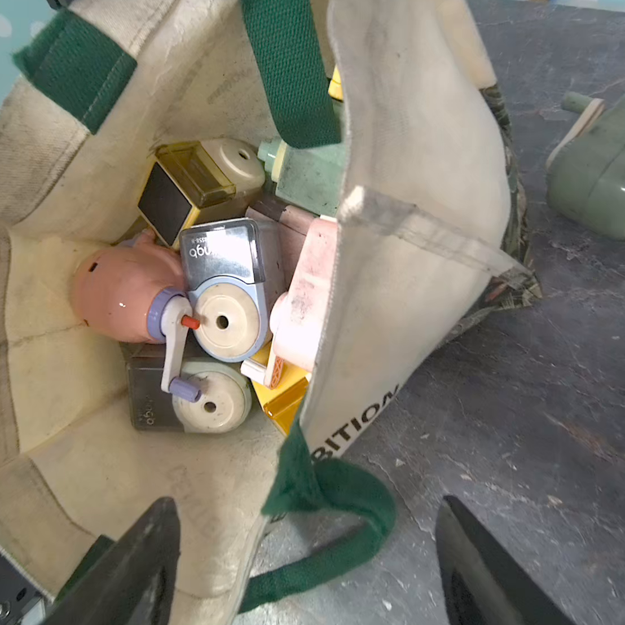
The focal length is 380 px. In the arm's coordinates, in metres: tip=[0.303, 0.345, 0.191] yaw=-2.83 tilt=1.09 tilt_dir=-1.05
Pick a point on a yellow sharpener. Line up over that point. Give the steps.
Yellow sharpener: pixel (186, 188)
Spot straight below the gripper: (419, 564)
Error right in the image ≈ -0.103 m
Error up in the image ≈ 0.199 m
Image right, in the arm's axes = (cos(yaw), sin(yaw)) = (cos(-2.83), sin(-2.83)) = (-0.952, -0.307)
Image up, in the arm's axes = (-sin(yaw), cos(yaw)) = (0.307, -0.952)
Move = error right × image right + error up × image up = -0.103 × (-0.952, -0.307) + 0.199 × (0.307, -0.952) = (0.159, -0.158) m
New position = tip + move = (0.303, 0.345) + (0.159, -0.158) = (0.462, 0.187) m
Distance to move = √(0.159² + (-0.158)²) = 0.224 m
Already lined up (within 0.02 m)? 0.224 ≥ 0.02, so no
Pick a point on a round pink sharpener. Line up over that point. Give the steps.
Round pink sharpener: pixel (122, 295)
Spot straight below the gripper: (419, 564)
Error right in the image ≈ -0.149 m
Error up in the image ≈ 0.136 m
Image right, in the arm's axes = (cos(yaw), sin(yaw)) = (cos(-2.83), sin(-2.83)) = (-0.952, -0.307)
Image up, in the arm's axes = (-sin(yaw), cos(yaw)) = (0.307, -0.952)
Move = error right × image right + error up × image up = -0.149 × (-0.952, -0.307) + 0.136 × (0.307, -0.952) = (0.184, -0.084) m
New position = tip + move = (0.303, 0.345) + (0.184, -0.084) = (0.487, 0.261) m
Distance to move = √(0.184² + (-0.084)²) = 0.202 m
Already lined up (within 0.02 m)? 0.202 ≥ 0.02, so no
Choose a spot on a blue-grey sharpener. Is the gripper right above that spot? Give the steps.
Blue-grey sharpener: pixel (227, 277)
Spot straight below the gripper: (419, 564)
Error right in the image ≈ -0.081 m
Error up in the image ≈ 0.143 m
Image right, in the arm's axes = (cos(yaw), sin(yaw)) = (cos(-2.83), sin(-2.83)) = (-0.952, -0.307)
Image up, in the arm's axes = (-sin(yaw), cos(yaw)) = (0.307, -0.952)
Move = error right × image right + error up × image up = -0.081 × (-0.952, -0.307) + 0.143 × (0.307, -0.952) = (0.121, -0.111) m
New position = tip + move = (0.303, 0.345) + (0.121, -0.111) = (0.424, 0.234) m
Distance to move = √(0.121² + (-0.111)²) = 0.164 m
Lined up (within 0.02 m)? 0.164 ≥ 0.02, so no
